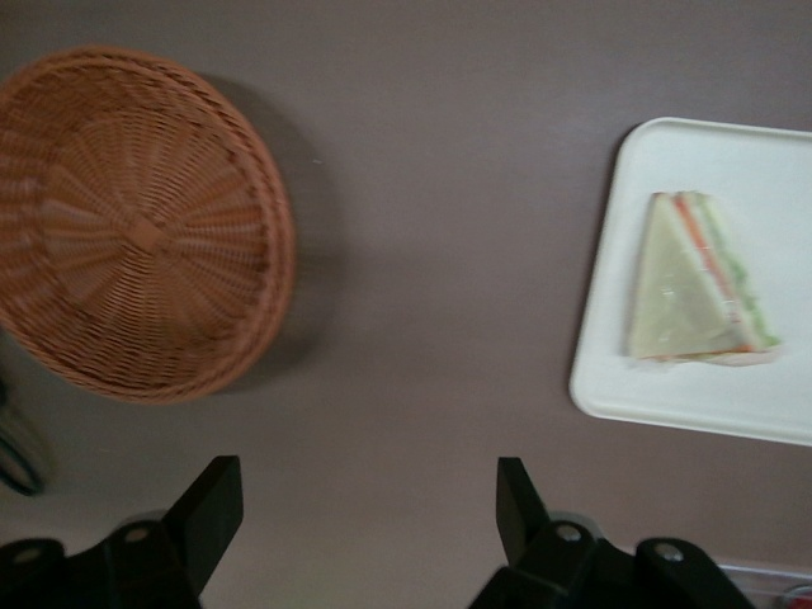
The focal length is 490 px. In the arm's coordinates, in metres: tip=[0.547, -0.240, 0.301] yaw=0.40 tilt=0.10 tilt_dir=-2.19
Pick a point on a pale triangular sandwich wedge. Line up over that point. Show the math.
Pale triangular sandwich wedge: pixel (698, 311)
Going straight down, the gripper lands at: (423, 297)
Offset right in the picture ≈ 0.231 m
Offset up in the picture ≈ -0.004 m
Picture right, in the arm's axes = (cos(yaw), sin(yaw)) = (cos(0.40), sin(0.40)) = (0.921, 0.389)
Picture up, in the arm's axes = (-sin(yaw), cos(yaw)) = (-0.389, 0.921)
Move = offset right · picture right + offset up · picture up = 0.231 · (0.921, 0.389) + (-0.004) · (-0.389, 0.921) = (0.214, 0.086) m
New position = tip + move = (0.547, -0.240) + (0.214, 0.086) = (0.761, -0.154) m
Distance to move = √(0.214² + 0.086²) = 0.231 m
Lined up before moving (within 0.02 m)? 0.231 ≥ 0.02, so no
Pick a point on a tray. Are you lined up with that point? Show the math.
Tray: pixel (756, 168)
Going straight down, the gripper lands at: (423, 297)
Offset right in the picture ≈ 0.275 m
Offset up in the picture ≈ 0.112 m
Picture right, in the arm's axes = (cos(yaw), sin(yaw)) = (cos(0.40), sin(0.40)) = (0.921, 0.389)
Picture up, in the arm's axes = (-sin(yaw), cos(yaw)) = (-0.389, 0.921)
Move = offset right · picture right + offset up · picture up = 0.275 · (0.921, 0.389) + 0.112 · (-0.389, 0.921) = (0.210, 0.210) m
New position = tip + move = (0.547, -0.240) + (0.210, 0.210) = (0.757, -0.030) m
Distance to move = √(0.210² + 0.210²) = 0.297 m
Lined up (within 0.02 m)? 0.297 ≥ 0.02, so no
